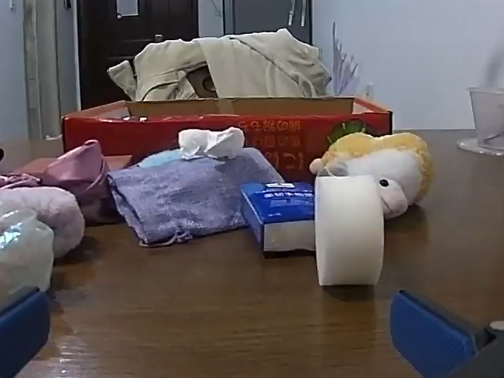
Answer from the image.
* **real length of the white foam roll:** 0.055 m
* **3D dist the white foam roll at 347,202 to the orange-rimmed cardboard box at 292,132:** 0.238 m
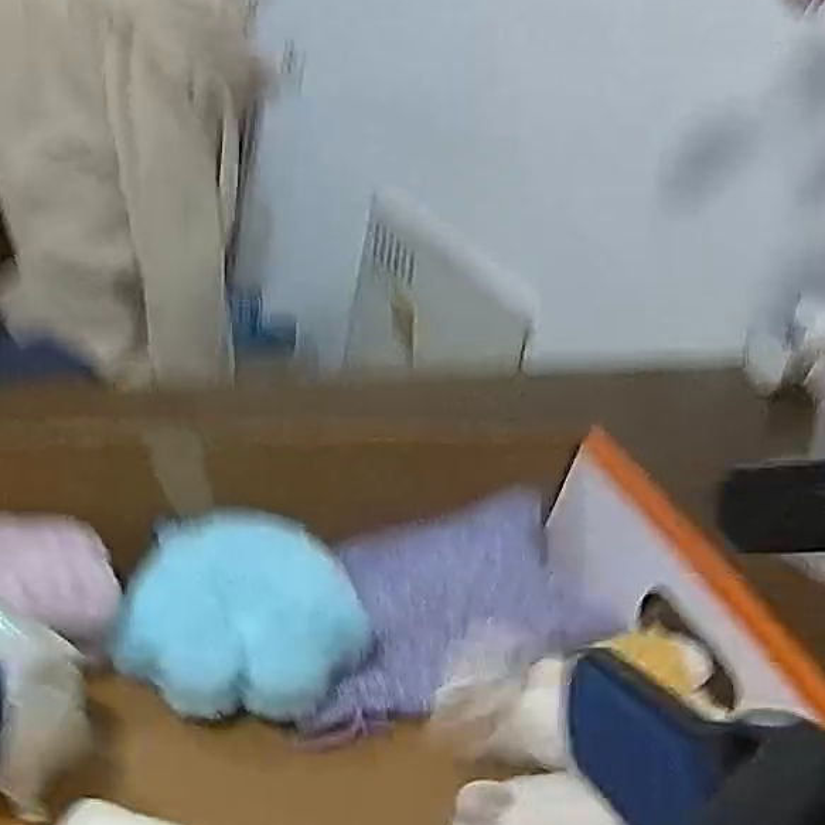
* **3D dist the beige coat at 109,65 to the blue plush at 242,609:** 0.754 m
